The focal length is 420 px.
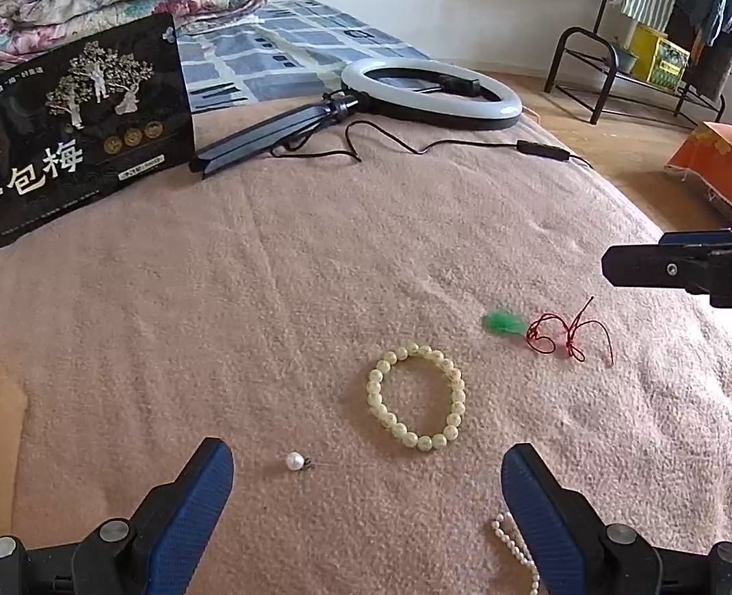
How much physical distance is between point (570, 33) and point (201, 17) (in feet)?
5.052

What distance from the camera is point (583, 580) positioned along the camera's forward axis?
5.7 cm

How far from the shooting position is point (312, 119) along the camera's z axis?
410mm

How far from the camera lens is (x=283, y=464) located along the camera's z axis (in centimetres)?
19.4

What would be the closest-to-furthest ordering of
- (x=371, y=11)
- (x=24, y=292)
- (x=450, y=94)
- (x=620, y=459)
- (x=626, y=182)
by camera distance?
(x=620, y=459)
(x=24, y=292)
(x=450, y=94)
(x=626, y=182)
(x=371, y=11)

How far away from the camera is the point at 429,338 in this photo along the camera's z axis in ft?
0.842

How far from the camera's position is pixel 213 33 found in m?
0.811

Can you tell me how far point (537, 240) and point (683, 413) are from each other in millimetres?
185

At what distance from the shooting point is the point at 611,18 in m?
1.436

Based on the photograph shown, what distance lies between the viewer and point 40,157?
0.271 m

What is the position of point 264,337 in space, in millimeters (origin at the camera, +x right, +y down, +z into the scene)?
(-60, 23, 245)

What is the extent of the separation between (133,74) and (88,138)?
0.221 feet

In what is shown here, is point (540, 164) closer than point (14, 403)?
No

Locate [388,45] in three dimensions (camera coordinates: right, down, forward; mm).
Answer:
(48, -544, 794)

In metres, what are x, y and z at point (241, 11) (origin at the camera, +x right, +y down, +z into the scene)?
(-0.304, -0.721, 0.845)

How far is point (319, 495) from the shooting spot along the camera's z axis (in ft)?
0.608

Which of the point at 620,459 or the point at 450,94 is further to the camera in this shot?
the point at 450,94

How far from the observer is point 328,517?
0.178m

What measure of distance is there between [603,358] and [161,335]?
292mm

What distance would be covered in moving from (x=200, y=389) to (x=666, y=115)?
3.046m

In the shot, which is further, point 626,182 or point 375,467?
point 626,182

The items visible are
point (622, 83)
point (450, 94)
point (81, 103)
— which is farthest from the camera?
point (622, 83)

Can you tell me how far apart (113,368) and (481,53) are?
6.598 ft
